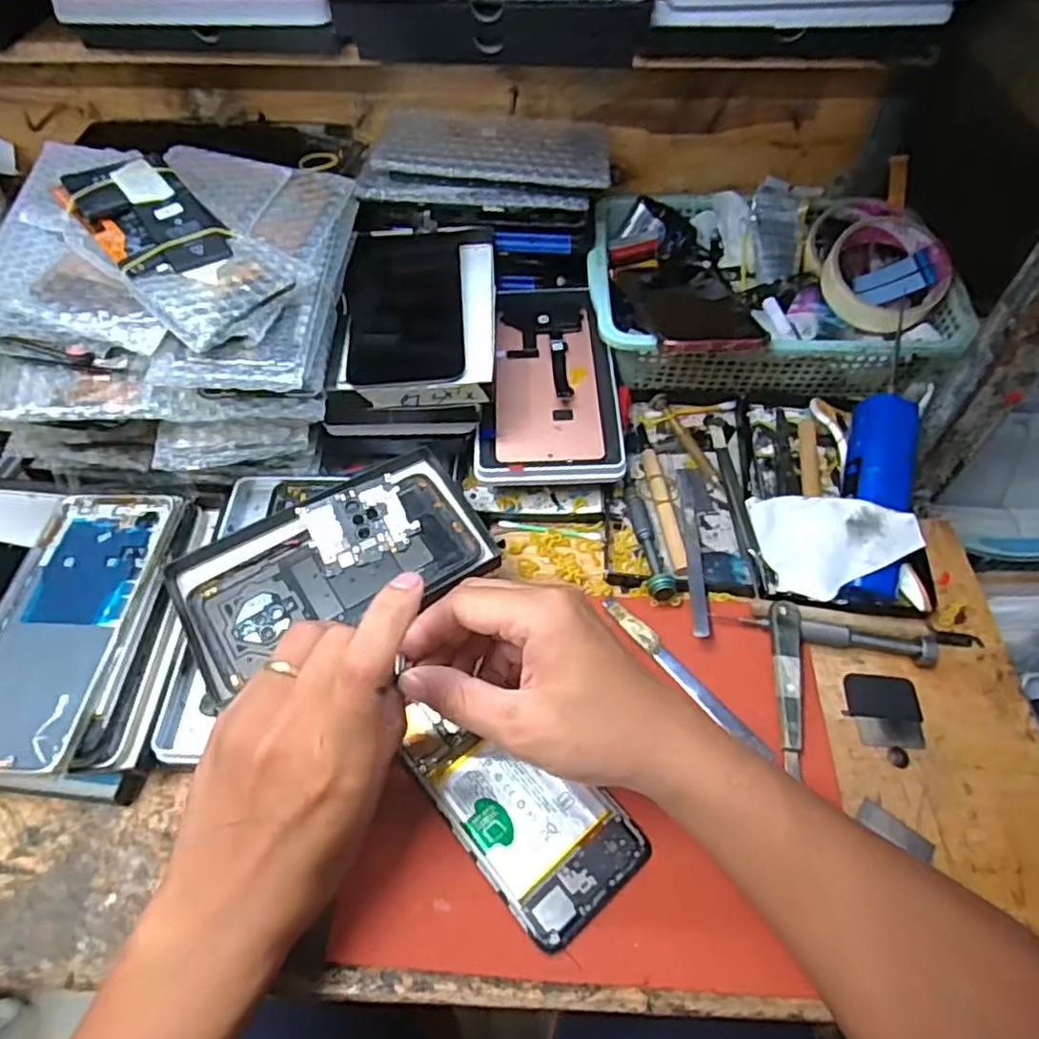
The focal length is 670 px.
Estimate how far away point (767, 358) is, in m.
0.494
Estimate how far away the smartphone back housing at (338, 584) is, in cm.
40.1
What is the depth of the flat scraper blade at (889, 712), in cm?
38.7
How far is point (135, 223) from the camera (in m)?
0.387
